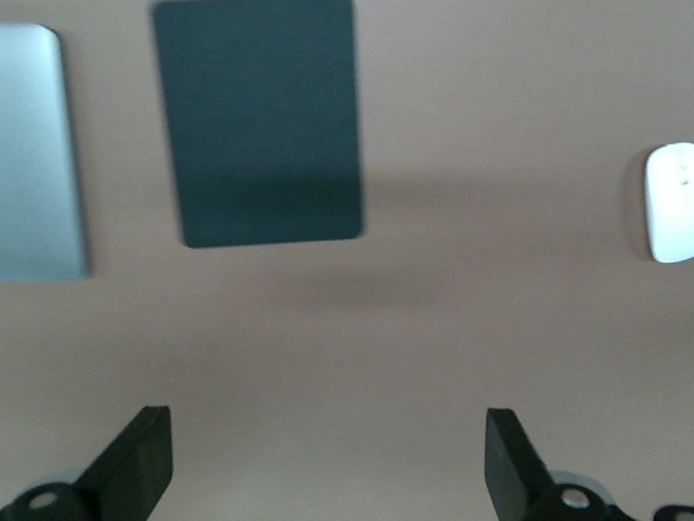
Pointing the fingers straight at the white mouse near (680,184) calls for a shift of 29.6cm to the right and 6.5cm up.
In the gripper's forward direction, the gap from the tips to the white mouse near (680,184) measures 31.9cm.
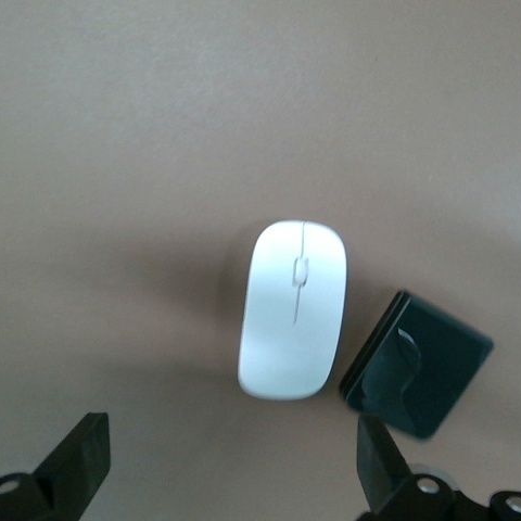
Pointing the fingers straight at the white mouse near (296,279) calls for a shift of 3.2cm to the right and 4.6cm up.
In the gripper's forward direction, the gap from the tips to the white mouse near (296,279) measures 9.2cm.
